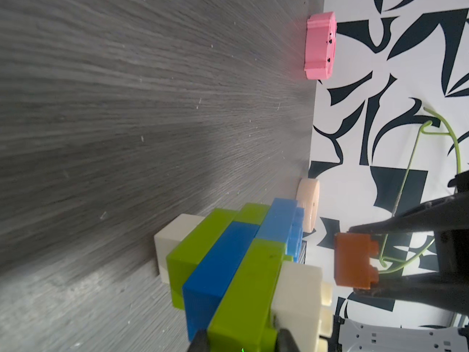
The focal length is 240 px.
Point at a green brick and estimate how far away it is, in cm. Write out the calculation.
Pixel: (196, 244)
Edges: (170, 291), (216, 208)
Size in the image = √((216 − 170)² + (291 − 208)²) = 95 px
Physical size ≈ 5.7 cm
Distance = focal length × physical size ÷ size in the image = 240 × 5.7 ÷ 95 = 14.4 cm
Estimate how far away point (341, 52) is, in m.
0.631
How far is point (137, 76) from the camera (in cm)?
11.8
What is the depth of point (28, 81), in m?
0.080
